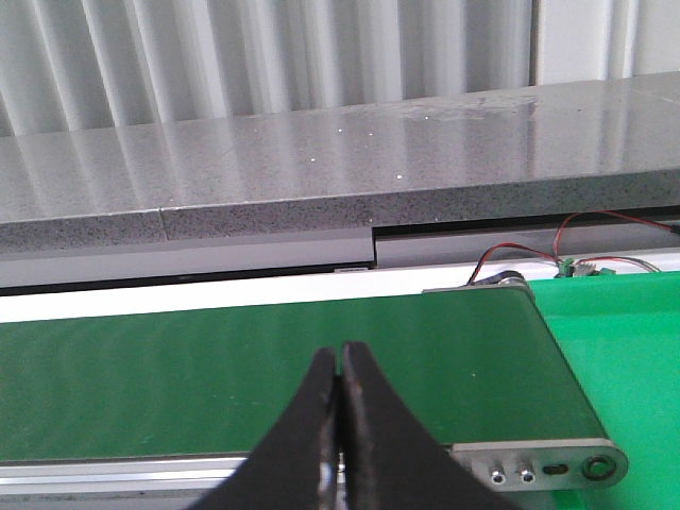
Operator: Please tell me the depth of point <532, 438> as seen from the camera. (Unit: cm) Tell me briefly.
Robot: Maybe 25.5 centimetres.
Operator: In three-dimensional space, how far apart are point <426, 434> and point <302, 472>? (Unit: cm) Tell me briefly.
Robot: Around 2.1 centimetres.
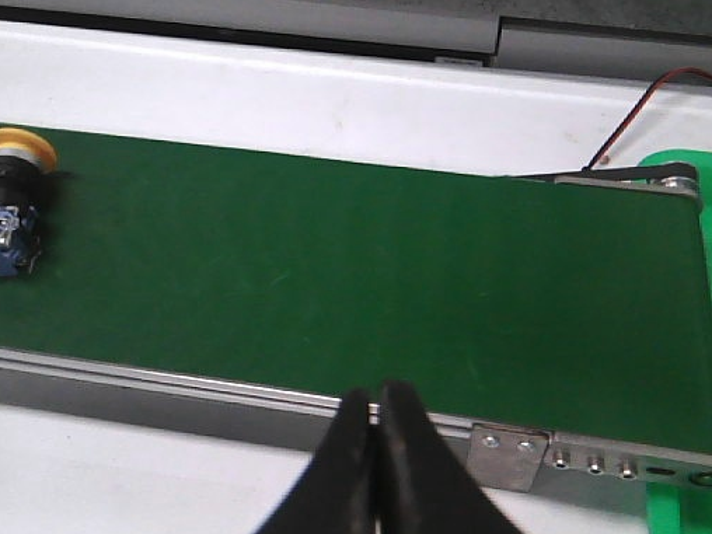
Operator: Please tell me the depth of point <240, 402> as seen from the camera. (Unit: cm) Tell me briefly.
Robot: Maybe 32.1 centimetres.
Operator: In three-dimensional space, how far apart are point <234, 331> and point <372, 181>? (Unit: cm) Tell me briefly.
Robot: Around 11.6 centimetres.
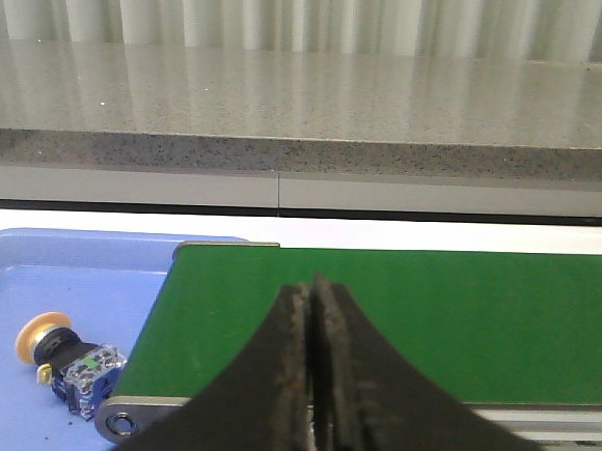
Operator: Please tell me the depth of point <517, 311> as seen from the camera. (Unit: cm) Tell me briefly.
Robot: Maybe 32.5 centimetres.
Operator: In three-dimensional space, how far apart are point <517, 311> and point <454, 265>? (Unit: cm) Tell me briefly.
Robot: Around 5.8 centimetres.
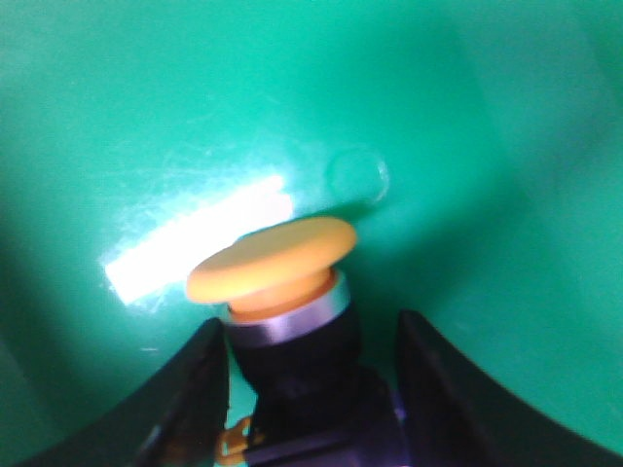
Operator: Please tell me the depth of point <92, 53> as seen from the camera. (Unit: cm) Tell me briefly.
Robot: Maybe 12.9 centimetres.
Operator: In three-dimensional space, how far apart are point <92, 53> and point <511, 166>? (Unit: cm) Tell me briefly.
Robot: Around 11.4 centimetres.
